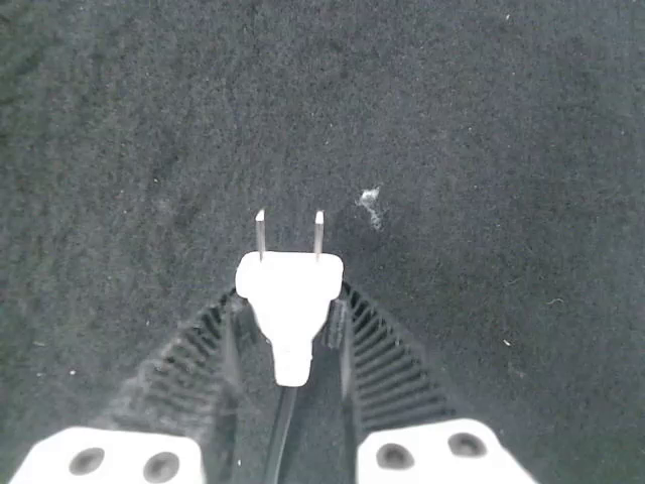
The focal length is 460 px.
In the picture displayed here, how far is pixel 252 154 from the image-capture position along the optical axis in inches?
6.22

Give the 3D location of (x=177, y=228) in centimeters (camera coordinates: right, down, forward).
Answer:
(-4.7, -0.2, 15.4)

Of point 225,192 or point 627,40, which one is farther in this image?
point 627,40

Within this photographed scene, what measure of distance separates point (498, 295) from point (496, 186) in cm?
4.0

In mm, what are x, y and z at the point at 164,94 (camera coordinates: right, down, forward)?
(-51, -48, 156)

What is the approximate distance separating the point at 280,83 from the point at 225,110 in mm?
22

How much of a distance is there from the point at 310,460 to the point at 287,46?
14.3cm

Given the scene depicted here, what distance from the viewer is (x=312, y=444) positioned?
15.5 centimetres

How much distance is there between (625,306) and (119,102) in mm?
195

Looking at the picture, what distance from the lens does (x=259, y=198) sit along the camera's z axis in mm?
158

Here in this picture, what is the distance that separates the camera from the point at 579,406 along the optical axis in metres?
0.167

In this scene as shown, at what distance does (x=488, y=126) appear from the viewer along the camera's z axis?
16.9 cm

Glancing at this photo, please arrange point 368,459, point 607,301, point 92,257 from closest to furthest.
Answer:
point 368,459, point 92,257, point 607,301

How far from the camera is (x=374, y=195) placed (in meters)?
0.162

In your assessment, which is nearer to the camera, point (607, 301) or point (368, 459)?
point (368, 459)

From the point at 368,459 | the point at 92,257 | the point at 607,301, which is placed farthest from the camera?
the point at 607,301

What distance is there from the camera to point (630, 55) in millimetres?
178

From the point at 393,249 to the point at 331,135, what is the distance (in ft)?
0.151

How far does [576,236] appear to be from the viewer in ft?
0.560

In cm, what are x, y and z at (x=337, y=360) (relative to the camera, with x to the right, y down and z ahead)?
(0.7, 4.3, 15.8)

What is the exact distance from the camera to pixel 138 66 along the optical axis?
155 mm

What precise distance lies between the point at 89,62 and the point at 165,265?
7.2 centimetres

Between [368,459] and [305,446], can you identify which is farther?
[305,446]
